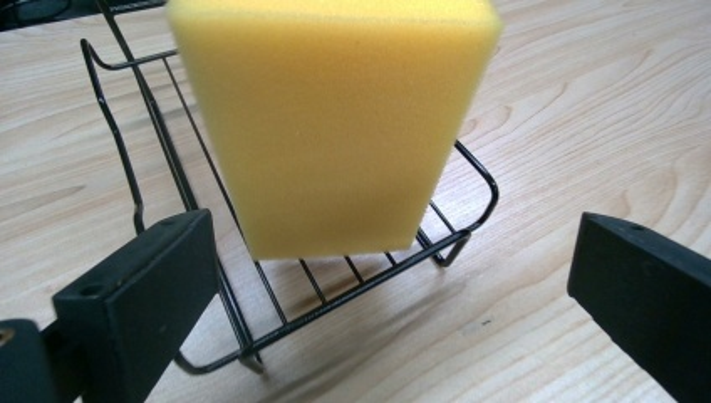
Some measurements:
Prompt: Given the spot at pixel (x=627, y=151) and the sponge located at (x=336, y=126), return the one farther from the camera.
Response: spot at pixel (x=627, y=151)

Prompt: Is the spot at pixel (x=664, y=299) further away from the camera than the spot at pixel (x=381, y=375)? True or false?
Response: False

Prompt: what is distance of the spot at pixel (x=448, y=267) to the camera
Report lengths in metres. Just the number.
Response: 0.200

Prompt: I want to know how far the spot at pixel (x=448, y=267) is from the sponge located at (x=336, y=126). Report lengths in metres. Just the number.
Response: 0.130

